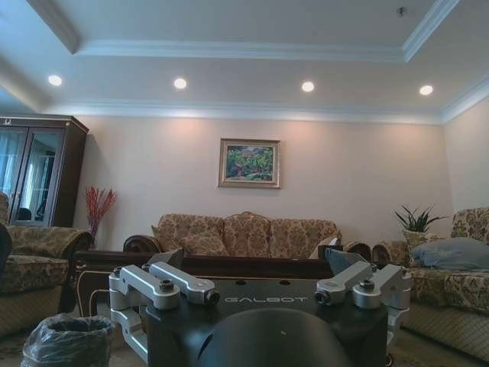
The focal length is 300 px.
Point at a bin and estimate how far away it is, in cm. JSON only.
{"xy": [68, 340], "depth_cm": 91.7}
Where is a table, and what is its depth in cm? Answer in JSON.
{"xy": [229, 266], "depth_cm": 155.7}
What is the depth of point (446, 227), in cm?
358.6
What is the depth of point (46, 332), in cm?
93.0
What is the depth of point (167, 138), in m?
3.957
